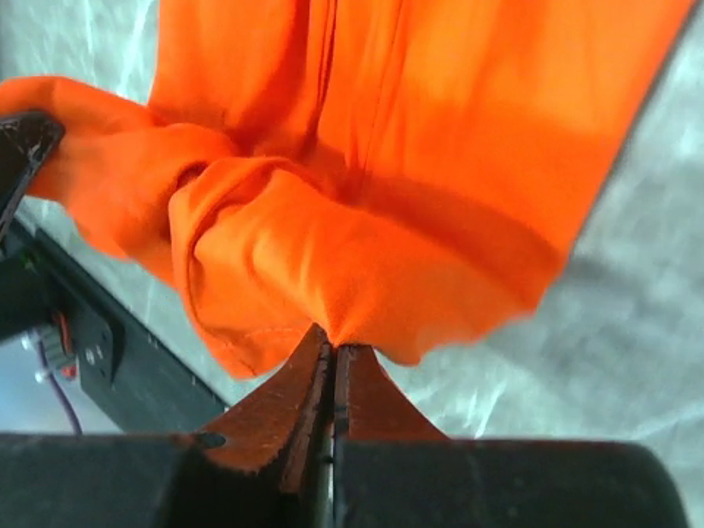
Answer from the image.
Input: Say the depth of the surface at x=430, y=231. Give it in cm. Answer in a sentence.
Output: Looking through the camera, the surface at x=430, y=231 is about 21.4 cm away.
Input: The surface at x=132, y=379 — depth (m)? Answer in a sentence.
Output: In camera coordinates, the surface at x=132, y=379 has a depth of 0.438 m.
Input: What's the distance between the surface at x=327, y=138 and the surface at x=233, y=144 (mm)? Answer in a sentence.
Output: The distance separating the surface at x=327, y=138 and the surface at x=233, y=144 is roughly 40 mm.
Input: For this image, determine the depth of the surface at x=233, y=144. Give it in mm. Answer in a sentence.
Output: Along the camera's viewing axis, the surface at x=233, y=144 is 240 mm out.
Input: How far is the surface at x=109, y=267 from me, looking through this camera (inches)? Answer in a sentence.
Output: The distance from the camera to the surface at x=109, y=267 is 16.1 in.
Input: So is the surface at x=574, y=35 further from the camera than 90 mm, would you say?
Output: yes
